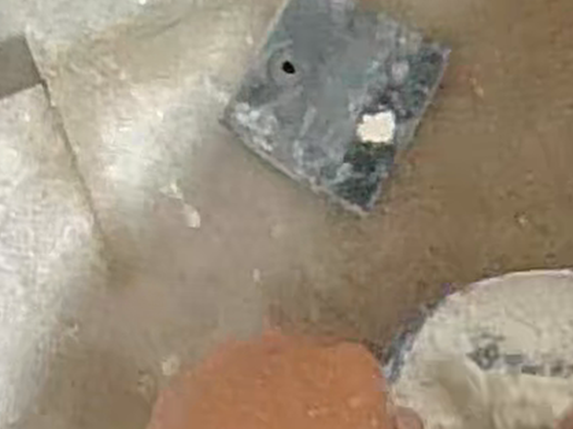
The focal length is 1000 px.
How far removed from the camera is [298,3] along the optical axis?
1.386 feet

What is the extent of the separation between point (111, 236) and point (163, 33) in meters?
0.092

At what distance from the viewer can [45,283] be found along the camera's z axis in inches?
16.85

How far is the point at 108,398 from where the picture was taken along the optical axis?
42.2 centimetres

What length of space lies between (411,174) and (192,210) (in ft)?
0.316

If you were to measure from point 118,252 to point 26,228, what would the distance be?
0.042 metres

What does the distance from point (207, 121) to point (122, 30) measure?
5.5 cm

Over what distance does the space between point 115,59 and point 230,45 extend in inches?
2.01

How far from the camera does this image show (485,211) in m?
0.435

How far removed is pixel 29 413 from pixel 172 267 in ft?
0.286

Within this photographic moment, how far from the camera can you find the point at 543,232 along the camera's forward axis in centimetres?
43.6

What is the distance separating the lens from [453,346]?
42.7 cm

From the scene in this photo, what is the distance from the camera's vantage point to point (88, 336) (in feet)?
1.400

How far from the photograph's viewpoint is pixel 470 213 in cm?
43.5

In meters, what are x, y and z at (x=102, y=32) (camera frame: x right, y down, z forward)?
(-0.081, -0.080, 0.433)

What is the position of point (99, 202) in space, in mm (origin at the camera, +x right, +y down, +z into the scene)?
(-82, -5, 430)

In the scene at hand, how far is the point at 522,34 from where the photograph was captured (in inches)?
17.27

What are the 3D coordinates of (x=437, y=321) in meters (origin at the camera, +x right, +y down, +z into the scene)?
(0.064, 0.045, 0.427)
